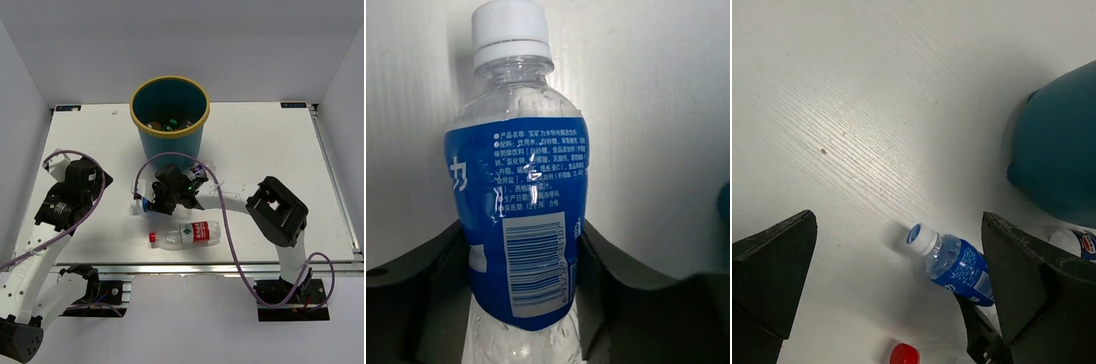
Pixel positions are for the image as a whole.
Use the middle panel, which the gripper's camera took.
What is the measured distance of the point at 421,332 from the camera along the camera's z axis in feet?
0.225

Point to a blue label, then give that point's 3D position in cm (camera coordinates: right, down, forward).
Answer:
(520, 250), at (-0.9, 2.3, 9.8)

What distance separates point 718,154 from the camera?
20.2 cm

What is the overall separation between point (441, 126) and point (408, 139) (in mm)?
18

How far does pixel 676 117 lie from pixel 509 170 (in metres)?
0.139

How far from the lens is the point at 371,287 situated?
53 millimetres

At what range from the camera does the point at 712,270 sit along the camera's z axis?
0.708 ft

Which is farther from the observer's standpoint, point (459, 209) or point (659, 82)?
point (659, 82)

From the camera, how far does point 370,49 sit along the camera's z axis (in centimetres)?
13.9

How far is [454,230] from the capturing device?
0.373ft

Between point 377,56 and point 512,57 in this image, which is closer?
point 512,57

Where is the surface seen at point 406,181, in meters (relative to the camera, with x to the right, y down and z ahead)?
(-0.074, 0.000, 0.152)

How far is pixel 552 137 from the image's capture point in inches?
3.82

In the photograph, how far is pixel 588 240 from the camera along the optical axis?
10.5 cm

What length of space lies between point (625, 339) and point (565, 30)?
154mm

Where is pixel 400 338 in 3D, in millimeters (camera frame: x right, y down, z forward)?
(-32, 34, 62)

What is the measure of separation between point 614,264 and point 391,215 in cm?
12.2

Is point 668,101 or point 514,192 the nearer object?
point 514,192
